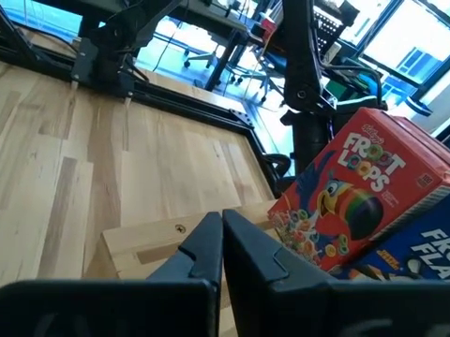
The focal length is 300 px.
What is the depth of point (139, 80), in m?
0.676
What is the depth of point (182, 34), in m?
3.303
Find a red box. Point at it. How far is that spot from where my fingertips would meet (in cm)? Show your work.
Where the fingertips would meet: at (225, 220), depth ≈ 10.9 cm
Red box: at (384, 171), depth ≈ 19.1 cm
Forward = object depth - fingertip depth = 19.1 - 10.9 = 8.2 cm
Right of the fingertips ≈ 10.9 cm
Down from the fingertips ≈ -1.7 cm
Total distance = √(forward² + right² + down²) = √(8.2² + 10.9² + (-1.7)²) = 13.7 cm
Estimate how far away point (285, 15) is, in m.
0.438
